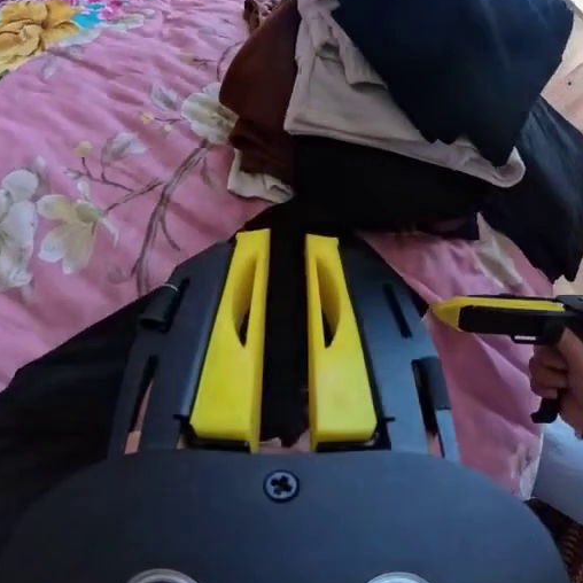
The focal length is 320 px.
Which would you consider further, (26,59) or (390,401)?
(26,59)

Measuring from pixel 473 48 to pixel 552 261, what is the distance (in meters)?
0.42

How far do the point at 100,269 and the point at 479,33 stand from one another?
1.192 feet

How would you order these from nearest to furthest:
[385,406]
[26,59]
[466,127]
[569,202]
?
1. [385,406]
2. [466,127]
3. [26,59]
4. [569,202]

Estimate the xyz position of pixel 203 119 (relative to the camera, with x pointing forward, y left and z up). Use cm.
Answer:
(31.7, 10.0, 18.8)

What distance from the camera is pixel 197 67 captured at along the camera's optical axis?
13.23 inches

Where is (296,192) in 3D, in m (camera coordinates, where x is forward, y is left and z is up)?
(0.318, -0.005, 0.101)

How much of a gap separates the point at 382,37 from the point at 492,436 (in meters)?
0.42

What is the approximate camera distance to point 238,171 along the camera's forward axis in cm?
30.9

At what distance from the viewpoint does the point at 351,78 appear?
0.756 ft

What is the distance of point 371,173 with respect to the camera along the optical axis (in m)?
0.28

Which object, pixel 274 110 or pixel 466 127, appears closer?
pixel 466 127

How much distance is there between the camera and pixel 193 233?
0.911 feet

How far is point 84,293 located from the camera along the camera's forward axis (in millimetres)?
233

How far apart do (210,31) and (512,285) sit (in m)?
0.58

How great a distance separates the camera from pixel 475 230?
38.7 cm

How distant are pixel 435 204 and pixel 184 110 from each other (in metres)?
0.29

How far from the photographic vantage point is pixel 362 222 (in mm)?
324

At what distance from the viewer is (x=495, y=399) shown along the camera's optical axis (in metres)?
0.33

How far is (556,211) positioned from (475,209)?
0.798ft

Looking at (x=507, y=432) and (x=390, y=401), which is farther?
(x=507, y=432)

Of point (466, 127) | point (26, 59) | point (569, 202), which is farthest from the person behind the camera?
point (569, 202)

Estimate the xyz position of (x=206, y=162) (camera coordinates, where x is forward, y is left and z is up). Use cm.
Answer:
(30.2, 8.8, 12.9)
